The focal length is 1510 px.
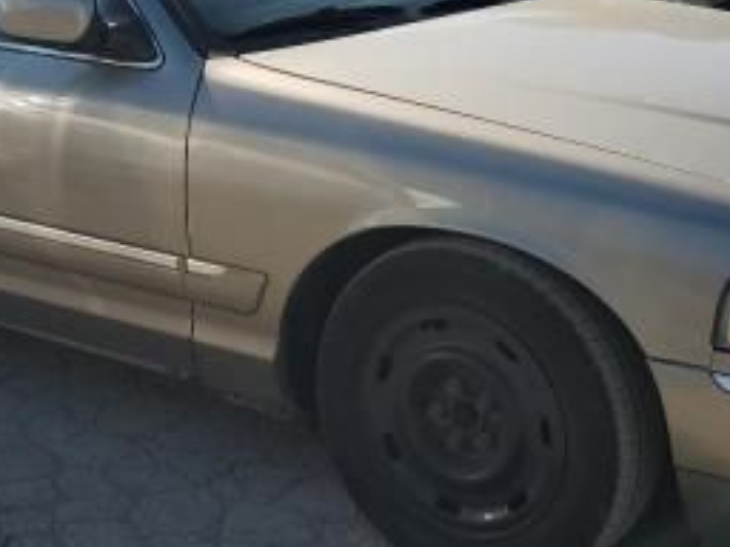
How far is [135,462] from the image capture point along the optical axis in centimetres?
367

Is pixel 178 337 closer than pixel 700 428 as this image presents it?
No

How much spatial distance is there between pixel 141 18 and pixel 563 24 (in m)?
1.00

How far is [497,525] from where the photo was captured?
118 inches

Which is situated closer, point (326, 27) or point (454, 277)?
point (454, 277)

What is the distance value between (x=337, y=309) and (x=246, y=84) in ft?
1.72

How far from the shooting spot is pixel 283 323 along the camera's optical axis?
3190mm

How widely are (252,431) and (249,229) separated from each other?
84 centimetres

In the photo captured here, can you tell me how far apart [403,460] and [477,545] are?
23 cm

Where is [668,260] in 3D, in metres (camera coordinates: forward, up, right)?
(2.65, 0.02, 0.53)

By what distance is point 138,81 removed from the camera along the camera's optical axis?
3.32 m

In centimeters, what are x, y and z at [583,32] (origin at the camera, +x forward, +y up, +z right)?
(350, 56, 51)

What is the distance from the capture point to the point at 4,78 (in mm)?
3526

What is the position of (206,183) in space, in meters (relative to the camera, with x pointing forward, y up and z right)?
(3.21, 0.19, -0.34)

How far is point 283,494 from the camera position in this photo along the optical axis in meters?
3.52

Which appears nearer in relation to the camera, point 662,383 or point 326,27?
point 662,383

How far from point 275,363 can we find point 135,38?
31.0 inches

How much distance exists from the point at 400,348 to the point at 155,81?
0.82 m

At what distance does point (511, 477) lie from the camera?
2941mm

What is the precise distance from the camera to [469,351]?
115 inches

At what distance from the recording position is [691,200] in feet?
8.76
